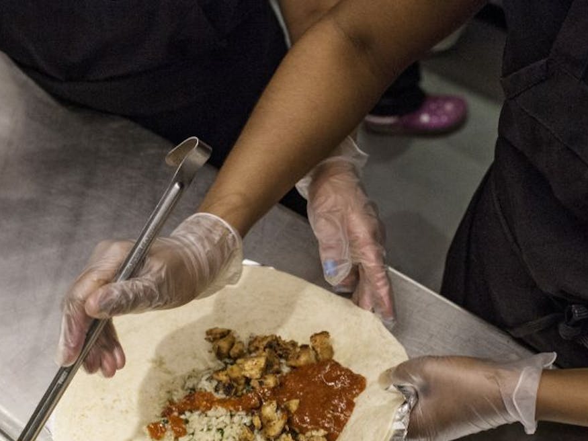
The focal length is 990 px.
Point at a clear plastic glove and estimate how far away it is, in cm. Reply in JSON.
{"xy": [349, 230], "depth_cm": 93.7}
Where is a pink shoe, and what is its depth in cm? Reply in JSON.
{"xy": [423, 117], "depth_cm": 160.1}
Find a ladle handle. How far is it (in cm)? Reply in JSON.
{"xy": [126, 273], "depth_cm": 77.8}
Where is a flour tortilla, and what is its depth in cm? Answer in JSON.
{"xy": [141, 399], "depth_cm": 86.7}
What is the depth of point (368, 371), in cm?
87.9
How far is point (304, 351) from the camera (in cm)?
88.3
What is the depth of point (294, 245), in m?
0.984
